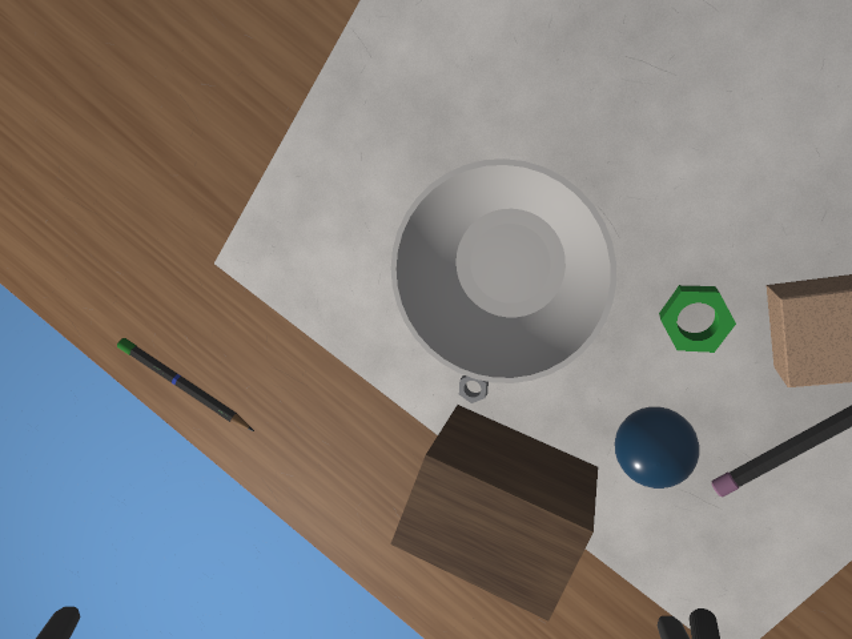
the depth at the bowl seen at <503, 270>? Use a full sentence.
From the look of it, the bowl seen at <503, 270> is 39.7cm from the camera.
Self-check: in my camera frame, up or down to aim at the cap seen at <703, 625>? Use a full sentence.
From the wrist cam's viewpoint, getting the tool on the cap seen at <703, 625> means going down.
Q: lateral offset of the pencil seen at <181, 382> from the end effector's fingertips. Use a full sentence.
Seen from the wrist camera, the pencil seen at <181, 382> is offset from the fingertips by 15.6cm left.
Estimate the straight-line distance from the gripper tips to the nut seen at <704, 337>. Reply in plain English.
Straight-line range from the fingertips to the nut seen at <704, 337>: 28.8cm.
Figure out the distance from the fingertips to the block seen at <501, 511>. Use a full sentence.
The Euclidean distance from the gripper fingertips to the block seen at <501, 511> is 23.2cm.
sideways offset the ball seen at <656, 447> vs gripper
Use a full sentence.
Laterally, the ball seen at <656, 447> lies away from the gripper tips by 12.8cm right.
